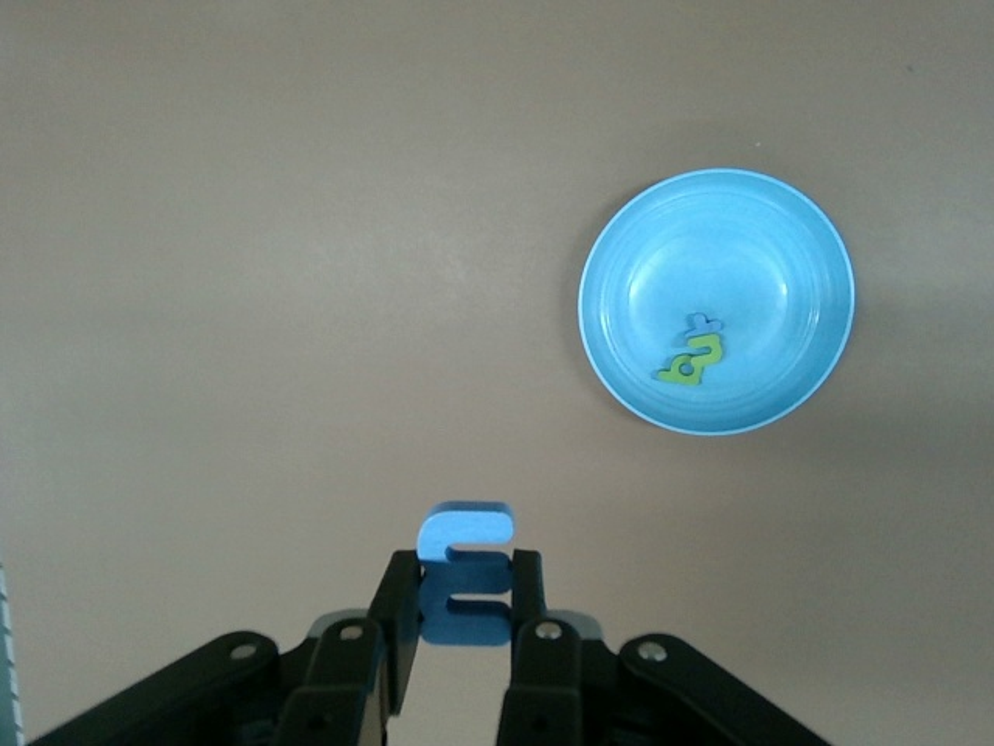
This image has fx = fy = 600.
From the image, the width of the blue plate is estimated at 7.9 in.
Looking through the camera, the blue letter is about 5.7 in away.
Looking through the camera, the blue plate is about 18.1 in away.
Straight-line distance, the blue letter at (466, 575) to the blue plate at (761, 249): 15.9 in.
